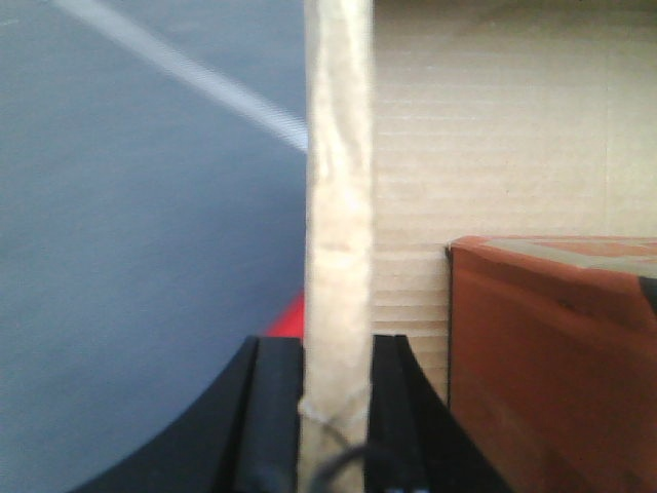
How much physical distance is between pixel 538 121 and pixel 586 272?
0.148 metres

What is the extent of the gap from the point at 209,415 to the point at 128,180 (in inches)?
20.69

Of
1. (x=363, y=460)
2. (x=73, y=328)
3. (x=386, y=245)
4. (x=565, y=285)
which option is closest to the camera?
(x=363, y=460)

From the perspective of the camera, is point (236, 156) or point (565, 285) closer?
point (565, 285)

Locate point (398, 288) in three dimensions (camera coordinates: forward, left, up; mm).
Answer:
(262, -42, -33)

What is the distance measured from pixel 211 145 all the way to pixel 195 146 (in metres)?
0.020

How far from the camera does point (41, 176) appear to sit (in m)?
0.566

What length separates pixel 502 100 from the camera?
0.267 meters

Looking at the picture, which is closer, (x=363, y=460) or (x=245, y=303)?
(x=363, y=460)

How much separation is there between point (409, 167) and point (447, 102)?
4.1 cm

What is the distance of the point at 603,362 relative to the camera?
5.58 inches

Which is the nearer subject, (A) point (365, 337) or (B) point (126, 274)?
(A) point (365, 337)

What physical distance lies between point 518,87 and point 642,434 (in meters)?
0.188

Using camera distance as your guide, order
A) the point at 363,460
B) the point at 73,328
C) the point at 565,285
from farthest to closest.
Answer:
the point at 73,328 > the point at 565,285 > the point at 363,460

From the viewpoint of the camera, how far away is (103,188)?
55.9 cm

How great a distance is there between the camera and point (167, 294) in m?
0.508

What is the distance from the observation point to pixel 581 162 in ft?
0.883

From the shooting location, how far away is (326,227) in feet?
0.328

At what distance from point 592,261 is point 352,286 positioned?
0.093 metres

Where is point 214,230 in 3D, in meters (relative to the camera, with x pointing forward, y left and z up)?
(0.556, 0.113, -0.007)

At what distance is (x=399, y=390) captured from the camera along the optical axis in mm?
91

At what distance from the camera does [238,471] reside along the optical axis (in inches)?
3.10

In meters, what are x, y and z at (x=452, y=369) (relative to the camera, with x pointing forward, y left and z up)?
(0.259, -0.069, -0.074)
